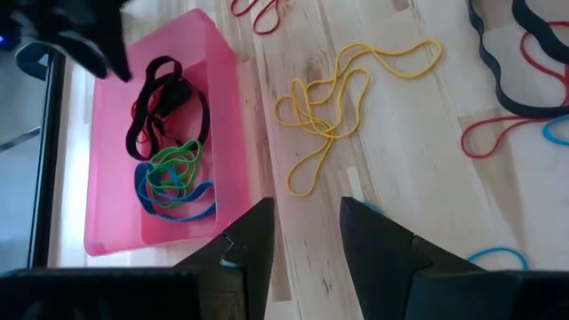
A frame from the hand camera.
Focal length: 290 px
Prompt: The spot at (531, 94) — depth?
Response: 23.2 centimetres.

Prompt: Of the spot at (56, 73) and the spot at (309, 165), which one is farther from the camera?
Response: The spot at (56, 73).

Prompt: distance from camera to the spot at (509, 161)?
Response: 22.8 centimetres.

